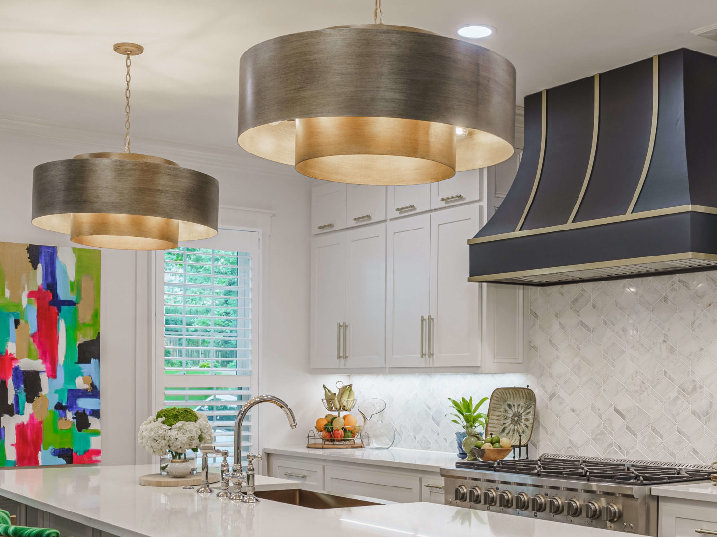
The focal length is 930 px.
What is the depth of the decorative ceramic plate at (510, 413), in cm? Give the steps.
Endpoints: (513, 387), (514, 446)
Actual span ≈ 32.7 cm
Span in the image = √((514 − 513)² + (446 − 387)²) = 59 px
Depth = focal length × actual span ÷ span in the image = 930 × 32.7 ÷ 59 = 515.4 cm
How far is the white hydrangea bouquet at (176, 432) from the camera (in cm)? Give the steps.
Endpoints: (139, 432), (212, 432)
Actual span ≈ 29.7 cm
Span in the image = 212 − 139 = 73 px
Depth = focal length × actual span ÷ span in the image = 930 × 29.7 ÷ 73 = 378.4 cm
